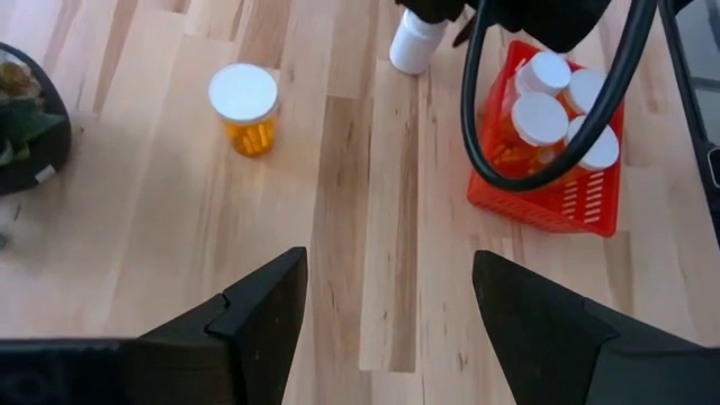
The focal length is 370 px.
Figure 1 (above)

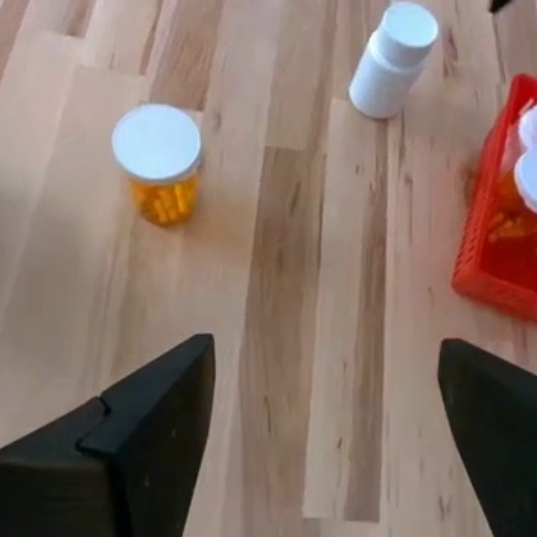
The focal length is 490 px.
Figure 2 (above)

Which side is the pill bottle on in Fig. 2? Left.
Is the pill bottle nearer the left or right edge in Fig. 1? Left.
